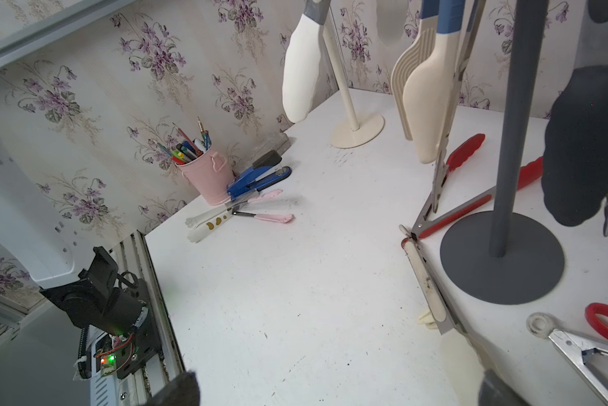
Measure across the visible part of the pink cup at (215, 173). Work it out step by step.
Actual span ~ 9.2 cm
Edges: (196, 188), (229, 164)
Apparent span = sqrt((229 - 196)**2 + (188 - 164)**2) = 41 px
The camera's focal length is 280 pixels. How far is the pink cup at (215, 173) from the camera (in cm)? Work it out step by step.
Distance from the camera = focal length * actual span / apparent span = 280 * 9.2 / 41 = 62.8 cm
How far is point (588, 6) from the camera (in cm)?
13.3
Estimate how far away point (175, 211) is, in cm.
78.0
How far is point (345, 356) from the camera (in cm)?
34.8
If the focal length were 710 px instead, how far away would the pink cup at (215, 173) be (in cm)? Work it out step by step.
Distance from the camera = focal length * actual span / apparent span = 710 * 9.2 / 41 = 159.3 cm
